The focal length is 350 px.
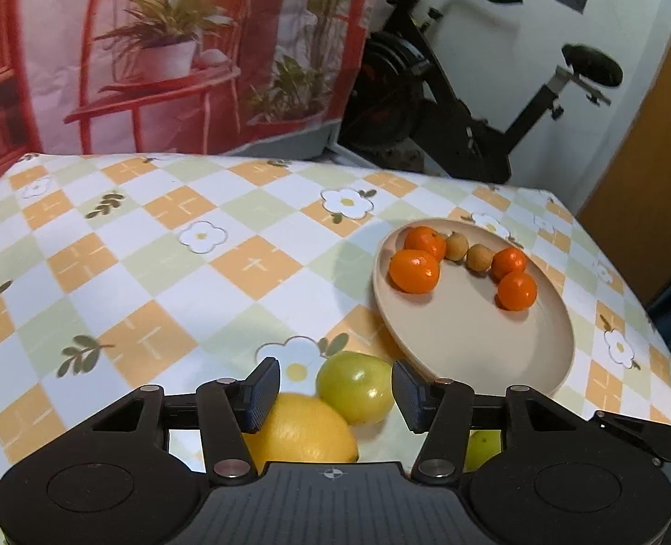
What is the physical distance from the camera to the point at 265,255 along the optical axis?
287 mm

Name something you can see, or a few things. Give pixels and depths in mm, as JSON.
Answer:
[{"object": "yellow-green fruit", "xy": [355, 388], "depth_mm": 177}, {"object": "exercise bike", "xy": [457, 109], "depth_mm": 885}, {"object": "lemon", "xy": [299, 430], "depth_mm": 145}, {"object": "plate", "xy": [457, 342], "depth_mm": 258}]

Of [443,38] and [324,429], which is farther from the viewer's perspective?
[443,38]

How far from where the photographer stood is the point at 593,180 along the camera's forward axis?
1046 mm

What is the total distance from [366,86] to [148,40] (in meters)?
0.859

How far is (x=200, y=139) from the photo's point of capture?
81.0 centimetres

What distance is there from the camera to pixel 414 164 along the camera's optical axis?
55.01 inches

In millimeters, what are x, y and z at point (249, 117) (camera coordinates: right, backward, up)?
(-242, -898, 441)

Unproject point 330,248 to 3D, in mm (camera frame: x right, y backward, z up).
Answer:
(-5, -308, 21)

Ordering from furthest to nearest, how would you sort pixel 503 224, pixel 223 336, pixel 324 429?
1. pixel 503 224
2. pixel 223 336
3. pixel 324 429

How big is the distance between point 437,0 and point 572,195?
3.183ft

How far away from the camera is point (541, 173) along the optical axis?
1.191 m

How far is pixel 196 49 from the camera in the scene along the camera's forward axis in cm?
62.3

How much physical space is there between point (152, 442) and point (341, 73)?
1.214 metres

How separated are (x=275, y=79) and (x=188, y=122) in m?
0.294

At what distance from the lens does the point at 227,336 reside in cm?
22.7

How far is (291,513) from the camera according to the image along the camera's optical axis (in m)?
0.048

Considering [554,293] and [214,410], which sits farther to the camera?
[554,293]
